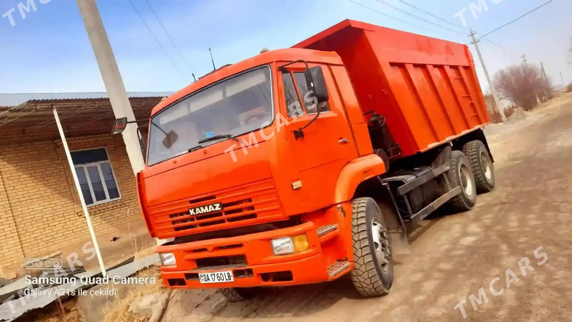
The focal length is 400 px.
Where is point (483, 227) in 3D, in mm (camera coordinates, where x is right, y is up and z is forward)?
(2708, -903, 5441)

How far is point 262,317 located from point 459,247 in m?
2.55

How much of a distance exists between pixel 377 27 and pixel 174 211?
3.55 meters

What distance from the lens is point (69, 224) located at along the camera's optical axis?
32.2 feet

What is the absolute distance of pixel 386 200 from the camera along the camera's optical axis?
4586 mm

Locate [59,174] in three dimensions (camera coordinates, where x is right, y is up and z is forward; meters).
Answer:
(-5.67, -0.35, 9.95)

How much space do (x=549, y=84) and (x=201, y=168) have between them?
246 ft

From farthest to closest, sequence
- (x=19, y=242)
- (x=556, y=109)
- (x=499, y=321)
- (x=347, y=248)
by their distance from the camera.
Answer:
1. (x=556, y=109)
2. (x=19, y=242)
3. (x=347, y=248)
4. (x=499, y=321)

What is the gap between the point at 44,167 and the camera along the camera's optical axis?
970cm

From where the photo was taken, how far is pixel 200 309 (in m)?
4.91

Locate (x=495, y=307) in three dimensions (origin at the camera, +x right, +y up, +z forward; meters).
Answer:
(1.67, -1.16, 3.16)

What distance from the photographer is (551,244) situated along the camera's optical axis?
4.20 meters

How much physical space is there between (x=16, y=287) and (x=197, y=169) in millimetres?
5553

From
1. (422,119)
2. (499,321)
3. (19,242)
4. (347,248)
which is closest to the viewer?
(499,321)

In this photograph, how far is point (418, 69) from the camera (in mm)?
6168

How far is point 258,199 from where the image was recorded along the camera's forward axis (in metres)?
3.34

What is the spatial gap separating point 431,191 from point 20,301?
634cm

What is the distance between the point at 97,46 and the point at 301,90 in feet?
13.9

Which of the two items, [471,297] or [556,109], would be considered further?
[556,109]

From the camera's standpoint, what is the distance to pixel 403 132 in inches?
209

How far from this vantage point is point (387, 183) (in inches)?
183

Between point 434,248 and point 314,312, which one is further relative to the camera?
point 434,248
